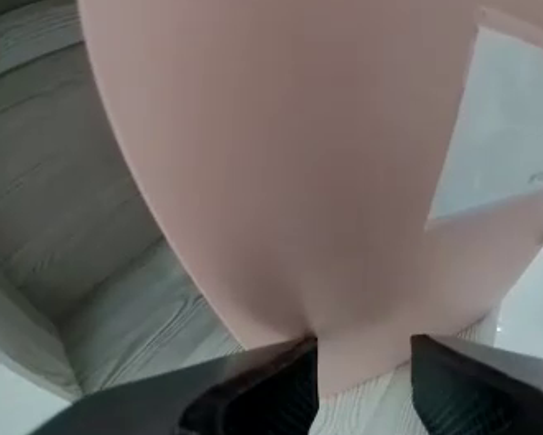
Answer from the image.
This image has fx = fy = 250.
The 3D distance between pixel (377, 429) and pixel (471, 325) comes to 14.9 centimeters.
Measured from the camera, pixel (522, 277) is 20.9 centimeters away.
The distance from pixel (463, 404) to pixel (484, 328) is 23.3 centimeters.
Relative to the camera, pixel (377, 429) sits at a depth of 16.0 centimeters.
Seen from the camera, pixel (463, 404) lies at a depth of 4.7 centimeters.
